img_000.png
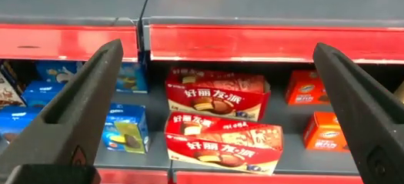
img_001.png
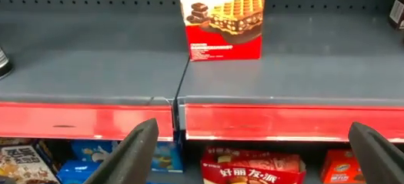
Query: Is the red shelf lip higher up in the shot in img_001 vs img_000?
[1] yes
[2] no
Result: 2
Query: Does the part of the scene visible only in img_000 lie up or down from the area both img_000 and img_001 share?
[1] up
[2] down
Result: 2
